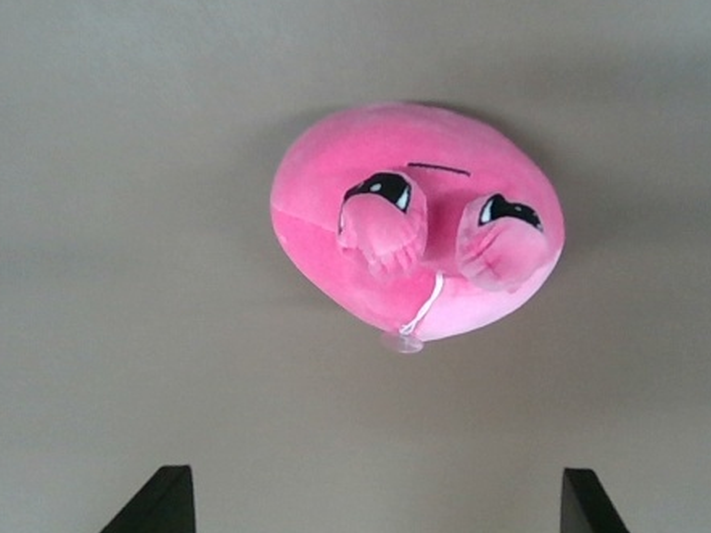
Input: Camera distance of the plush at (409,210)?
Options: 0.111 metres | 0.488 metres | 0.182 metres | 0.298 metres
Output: 0.298 metres
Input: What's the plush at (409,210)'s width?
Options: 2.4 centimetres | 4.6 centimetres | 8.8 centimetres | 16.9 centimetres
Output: 16.9 centimetres
